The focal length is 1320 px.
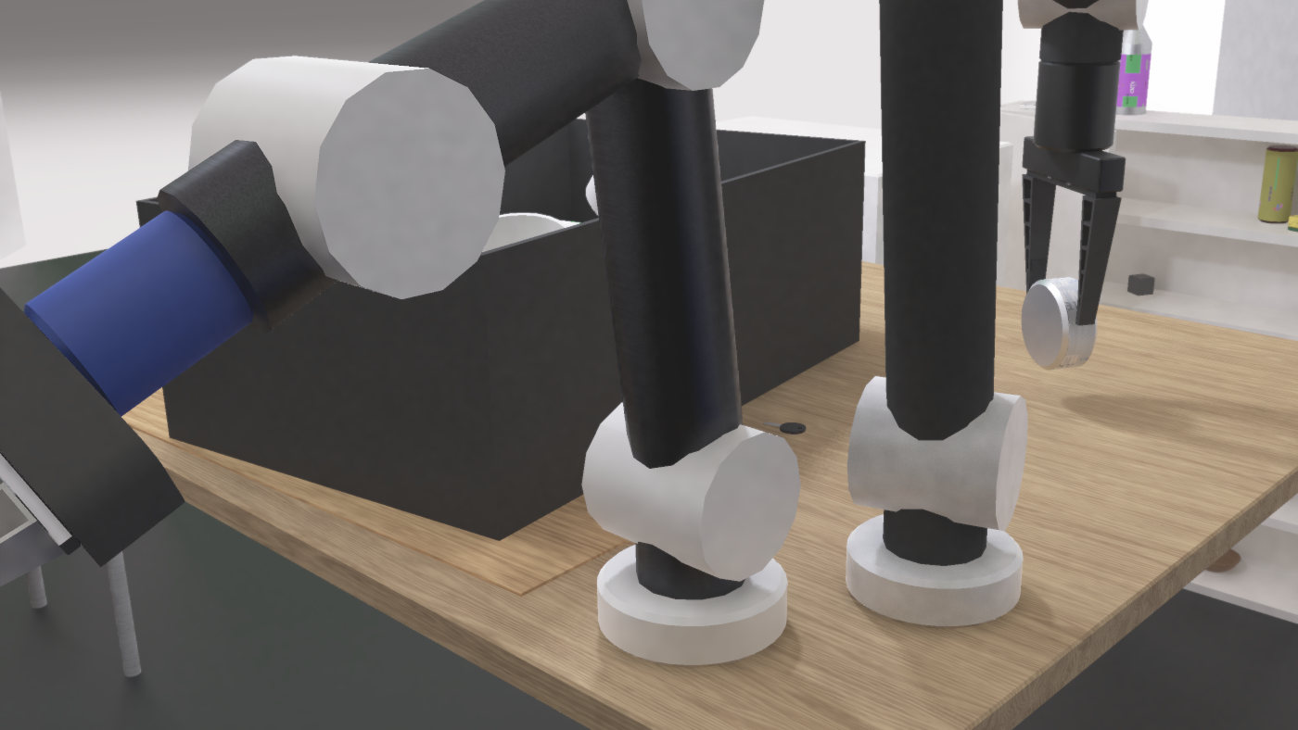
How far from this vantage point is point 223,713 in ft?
7.252

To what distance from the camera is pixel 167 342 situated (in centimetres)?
51.9

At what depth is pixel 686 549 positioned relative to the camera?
0.798 metres

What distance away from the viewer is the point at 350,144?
51.9cm

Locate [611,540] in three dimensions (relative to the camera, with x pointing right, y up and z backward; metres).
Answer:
(-0.028, -0.132, -0.991)

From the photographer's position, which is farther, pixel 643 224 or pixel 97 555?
pixel 643 224

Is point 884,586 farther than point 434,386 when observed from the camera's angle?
No

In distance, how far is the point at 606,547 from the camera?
0.980 meters

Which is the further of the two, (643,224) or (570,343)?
(570,343)

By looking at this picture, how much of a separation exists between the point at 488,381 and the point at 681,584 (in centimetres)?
22.4

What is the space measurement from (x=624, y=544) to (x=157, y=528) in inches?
87.04

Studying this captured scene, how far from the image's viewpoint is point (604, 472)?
835mm

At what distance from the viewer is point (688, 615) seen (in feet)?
2.669

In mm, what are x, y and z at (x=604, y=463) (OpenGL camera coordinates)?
(-28, -62, -835)

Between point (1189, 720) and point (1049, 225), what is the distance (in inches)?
48.54

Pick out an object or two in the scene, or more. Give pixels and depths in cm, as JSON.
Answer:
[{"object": "key", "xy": [788, 427], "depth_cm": 120.7}]

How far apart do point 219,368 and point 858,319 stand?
677 millimetres

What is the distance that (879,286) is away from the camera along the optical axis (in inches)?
66.36
